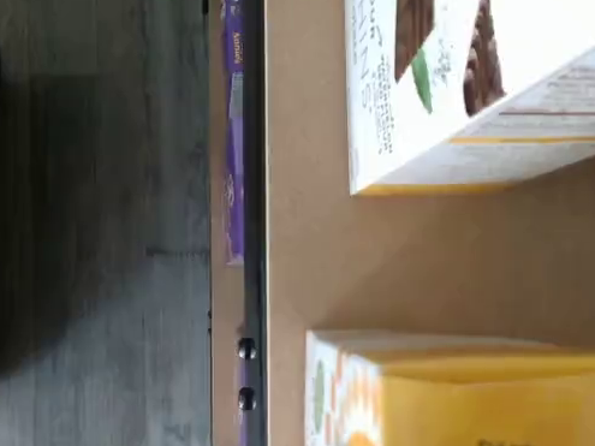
### Say whether the spot at pixel [462, 108] is located less than 9 cm from the camera that shot this. Yes or no?
No.

### Q: distance between the spot at pixel [203, 372] and the spot at pixel [273, 241]? Give it in centimetres. No need to be exact.
Approximately 75 cm.

### Give me the depth of the spot at pixel [384, 82]. Give it in centimetres. No need to be exact.
Approximately 21 cm.

### Tell me which of the spot at pixel [481, 88] and the spot at pixel [308, 206] is more distant from the lens.
The spot at pixel [308, 206].

### Along the viewing direction, how far away is the spot at pixel [273, 241]? Give it in centimetres. No need to be exact.
Approximately 25 cm.

### Estimate how far the spot at pixel [462, 108] lies from the spot at pixel [185, 129] in the physical scene. Give it in centimetres. No need to be exact.
Approximately 88 cm.

